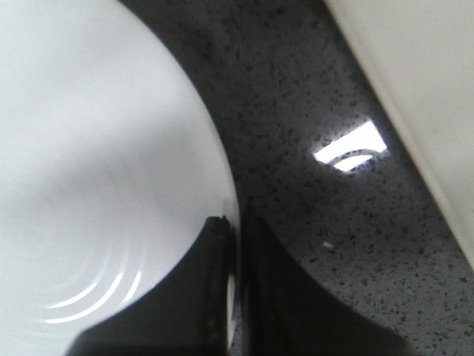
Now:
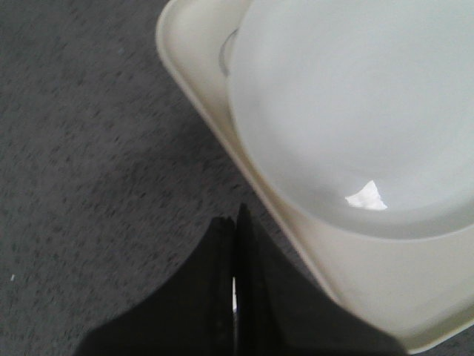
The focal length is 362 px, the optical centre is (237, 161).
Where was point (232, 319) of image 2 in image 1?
on the gripper
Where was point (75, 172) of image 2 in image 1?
out of view
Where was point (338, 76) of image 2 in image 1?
out of view
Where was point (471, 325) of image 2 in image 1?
out of view
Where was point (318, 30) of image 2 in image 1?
out of view
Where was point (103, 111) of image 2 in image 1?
out of view
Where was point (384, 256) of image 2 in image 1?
out of view
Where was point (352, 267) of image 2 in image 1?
out of view
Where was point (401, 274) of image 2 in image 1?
out of view
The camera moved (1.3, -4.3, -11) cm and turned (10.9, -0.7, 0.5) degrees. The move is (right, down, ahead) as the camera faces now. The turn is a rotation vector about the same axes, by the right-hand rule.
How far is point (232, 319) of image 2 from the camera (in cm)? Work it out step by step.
In image 1: it moves with the camera, so can't triangulate
Estimated depth ≈ 7.1 cm
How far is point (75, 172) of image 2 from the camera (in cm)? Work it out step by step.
In image 1: out of view, so can't triangulate
Estimated depth ≈ 25.7 cm
